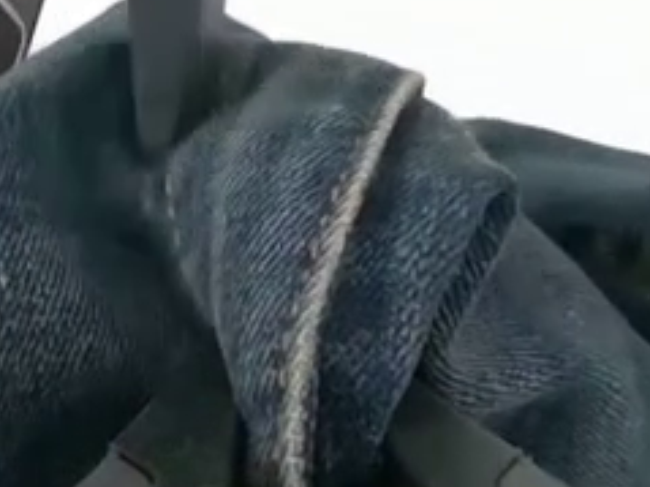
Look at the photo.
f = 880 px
Relative to the camera, the surface at (77, 257) sits at a depth of 11.0 centimetres.
In the real scene, the surface at (428, 186) and the surface at (134, 314) are separated by 4.0 centimetres, point to point.
Measured in 3D, the distance from the surface at (197, 262) to the surface at (368, 148) is 2.5 centimetres.
The estimated depth of the surface at (368, 148) from the camera is 9.8 centimetres.
From the lens, the surface at (197, 262) is about 10.5 centimetres away.
Taking depth into account, the surface at (77, 257) and the surface at (161, 376) are 1.9 centimetres apart.
Looking through the camera, the surface at (428, 186) is about 9.7 centimetres away.
